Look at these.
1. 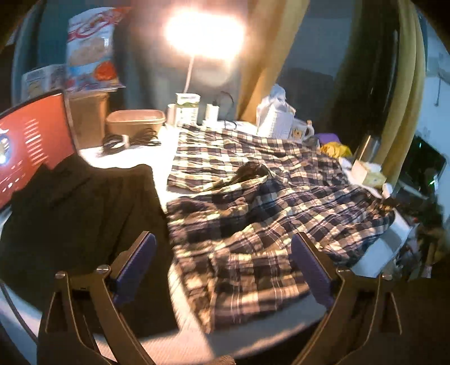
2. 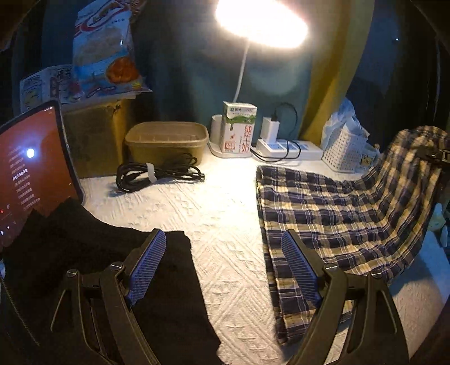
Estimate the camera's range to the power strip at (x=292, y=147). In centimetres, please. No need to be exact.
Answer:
40 cm
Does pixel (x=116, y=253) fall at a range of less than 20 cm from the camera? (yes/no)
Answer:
yes
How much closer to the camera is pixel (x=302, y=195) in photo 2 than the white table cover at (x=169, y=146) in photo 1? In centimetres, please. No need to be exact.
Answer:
12 cm
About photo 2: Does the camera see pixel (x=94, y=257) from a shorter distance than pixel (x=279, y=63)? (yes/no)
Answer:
yes
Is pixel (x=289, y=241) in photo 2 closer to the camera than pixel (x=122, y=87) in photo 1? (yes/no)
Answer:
yes
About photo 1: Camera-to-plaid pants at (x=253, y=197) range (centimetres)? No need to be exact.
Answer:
26 cm
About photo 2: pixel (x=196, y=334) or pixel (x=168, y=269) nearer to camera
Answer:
pixel (x=196, y=334)
